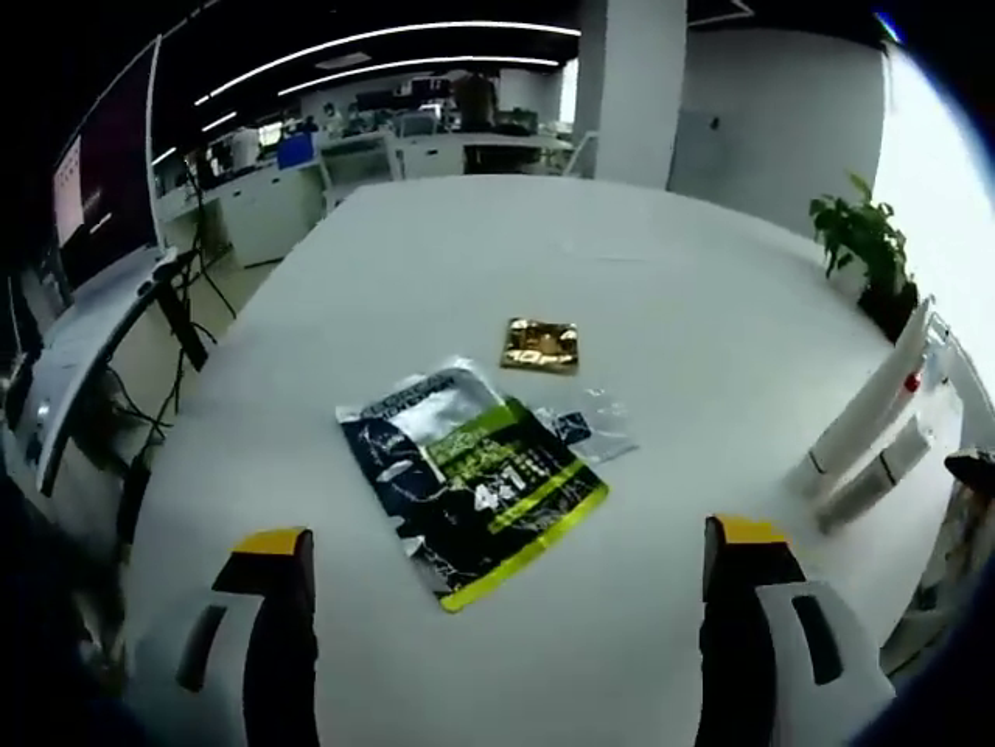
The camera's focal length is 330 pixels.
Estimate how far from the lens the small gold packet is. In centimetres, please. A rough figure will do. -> The depth is 29cm.
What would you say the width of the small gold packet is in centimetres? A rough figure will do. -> Approximately 6cm.
